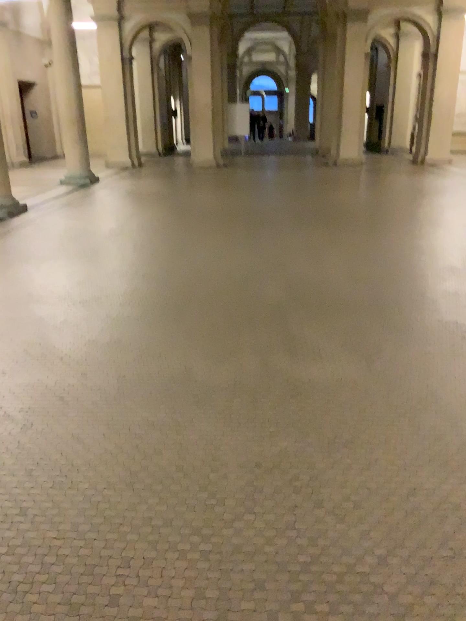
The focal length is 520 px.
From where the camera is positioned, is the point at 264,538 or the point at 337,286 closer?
the point at 264,538

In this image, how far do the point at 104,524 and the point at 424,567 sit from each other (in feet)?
3.82

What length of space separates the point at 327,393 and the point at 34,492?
154 cm

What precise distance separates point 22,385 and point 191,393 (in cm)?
99

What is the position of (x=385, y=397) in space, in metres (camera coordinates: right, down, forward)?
(0.83, 0.51, 2.77)

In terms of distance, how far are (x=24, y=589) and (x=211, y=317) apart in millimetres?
2406

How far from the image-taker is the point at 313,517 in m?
1.98

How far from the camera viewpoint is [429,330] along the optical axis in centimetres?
360

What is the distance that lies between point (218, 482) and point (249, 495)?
0.15m

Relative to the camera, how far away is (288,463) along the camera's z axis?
2281 mm

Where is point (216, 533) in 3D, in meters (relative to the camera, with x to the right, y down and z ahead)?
(-0.06, 0.85, 1.90)

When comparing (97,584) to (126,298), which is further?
(126,298)

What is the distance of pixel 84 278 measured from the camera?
4840mm

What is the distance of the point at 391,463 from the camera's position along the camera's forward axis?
226 cm

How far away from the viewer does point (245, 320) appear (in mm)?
3832

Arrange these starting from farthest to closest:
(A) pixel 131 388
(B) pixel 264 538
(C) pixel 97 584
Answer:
(A) pixel 131 388
(B) pixel 264 538
(C) pixel 97 584

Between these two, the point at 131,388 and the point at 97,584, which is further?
the point at 131,388

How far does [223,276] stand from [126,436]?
8.33ft

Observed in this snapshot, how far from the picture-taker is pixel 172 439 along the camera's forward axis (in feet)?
8.07

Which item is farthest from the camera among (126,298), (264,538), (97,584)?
(126,298)

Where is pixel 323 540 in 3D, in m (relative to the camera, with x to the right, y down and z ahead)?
(0.33, 0.86, 1.87)

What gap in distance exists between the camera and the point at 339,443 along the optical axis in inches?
94.6

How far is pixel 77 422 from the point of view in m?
2.61
